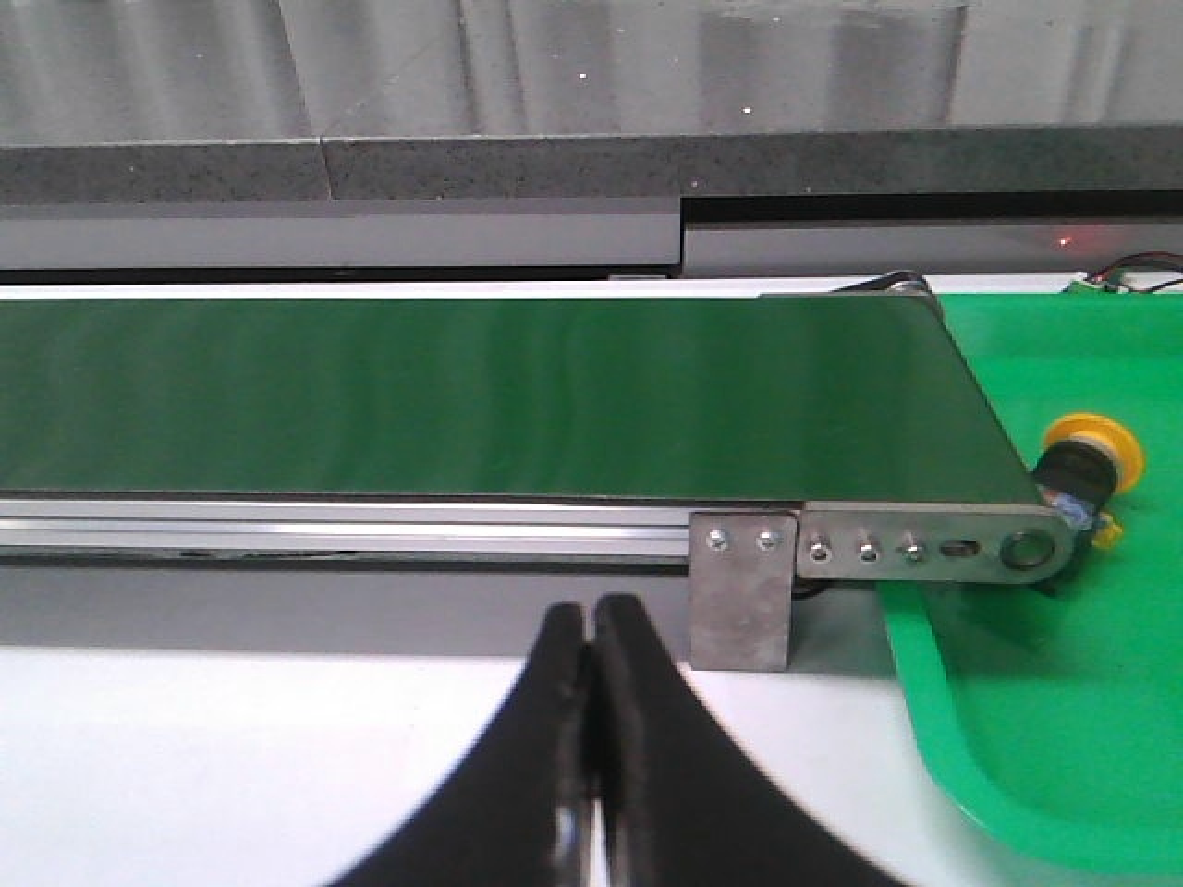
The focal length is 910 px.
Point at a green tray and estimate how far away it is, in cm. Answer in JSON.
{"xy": [1073, 740], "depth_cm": 28.8}
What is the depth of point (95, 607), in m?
0.364
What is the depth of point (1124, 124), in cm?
53.0
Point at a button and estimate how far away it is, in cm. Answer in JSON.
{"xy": [1080, 462], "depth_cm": 36.0}
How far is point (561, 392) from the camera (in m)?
0.351
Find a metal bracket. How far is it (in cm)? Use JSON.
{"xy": [743, 592], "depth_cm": 30.2}
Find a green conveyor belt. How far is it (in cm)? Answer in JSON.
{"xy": [481, 398], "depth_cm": 35.0}
